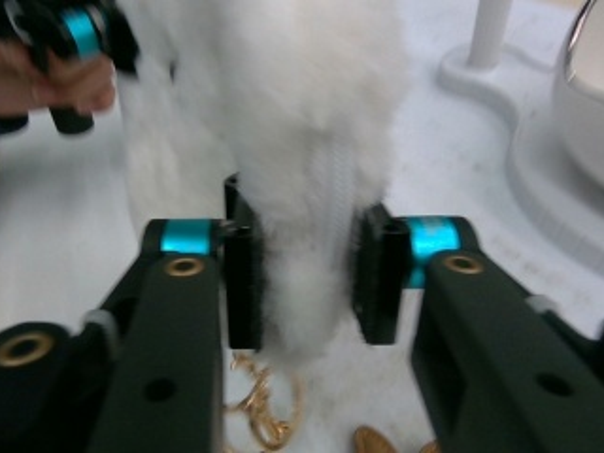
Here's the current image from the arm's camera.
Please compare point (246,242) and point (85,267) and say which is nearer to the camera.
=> point (246,242)
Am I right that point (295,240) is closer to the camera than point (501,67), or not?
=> Yes.
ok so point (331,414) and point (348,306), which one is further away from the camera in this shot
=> point (331,414)
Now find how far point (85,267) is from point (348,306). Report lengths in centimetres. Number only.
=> 19.3
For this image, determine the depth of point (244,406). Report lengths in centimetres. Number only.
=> 16.6
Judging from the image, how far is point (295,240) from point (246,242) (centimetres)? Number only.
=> 1.7
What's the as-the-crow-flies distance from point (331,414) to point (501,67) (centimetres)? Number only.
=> 26.3
